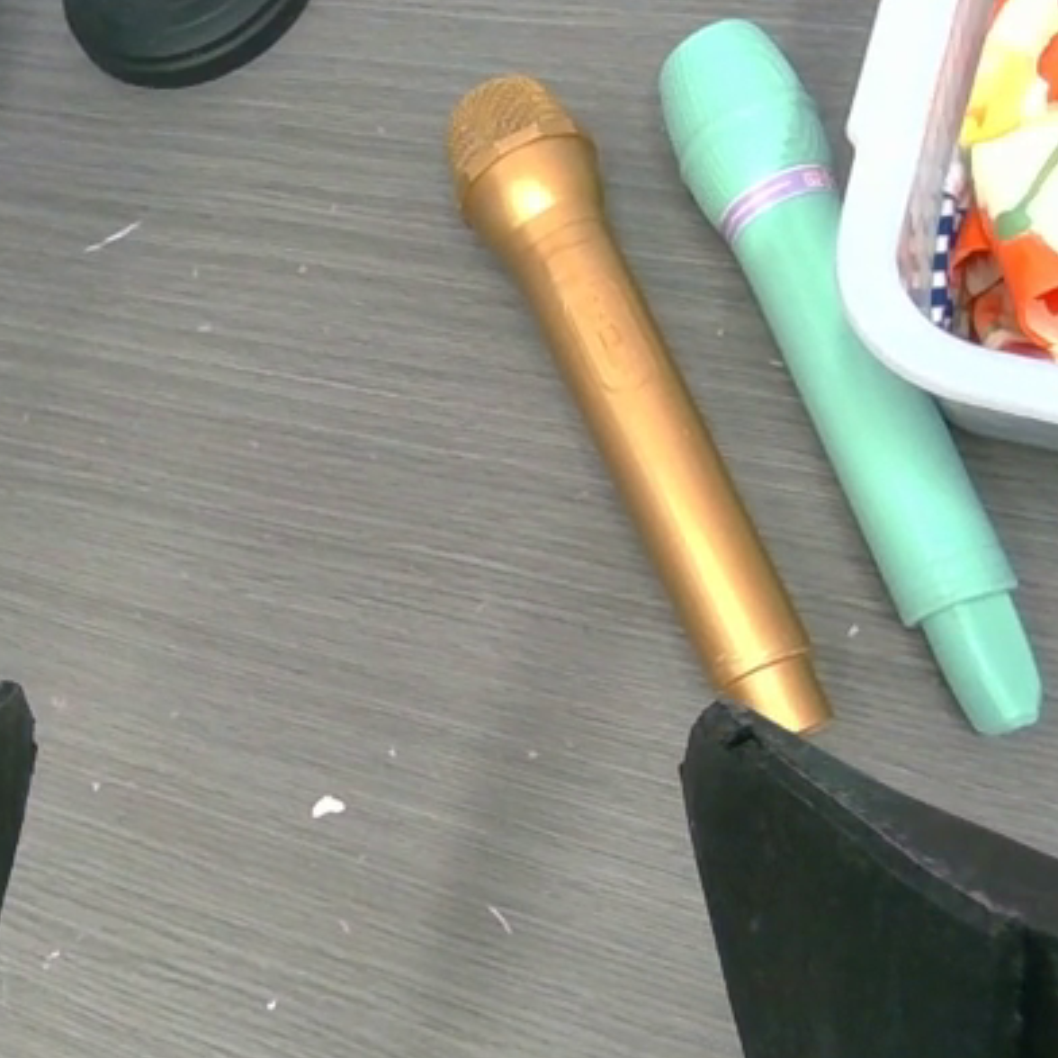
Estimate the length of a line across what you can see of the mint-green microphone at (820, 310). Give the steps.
Actual size ≈ 23.3 cm
Opposite edges: (700, 30), (1002, 731)
Size in pixels = sqrt((1002 - 700)^2 + (731 - 30)^2) = 763 px
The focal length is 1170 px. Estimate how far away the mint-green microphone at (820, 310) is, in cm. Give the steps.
Distance from the camera = focal length * actual size / size in pixels = 1170 * 23.3 / 763 = 35.7 cm
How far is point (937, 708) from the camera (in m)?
0.337
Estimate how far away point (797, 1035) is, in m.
0.110
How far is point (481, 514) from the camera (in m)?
0.389
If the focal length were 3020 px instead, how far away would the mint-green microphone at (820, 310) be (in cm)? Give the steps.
Distance from the camera = focal length * actual size / size in pixels = 3020 * 23.3 / 763 = 92.2 cm
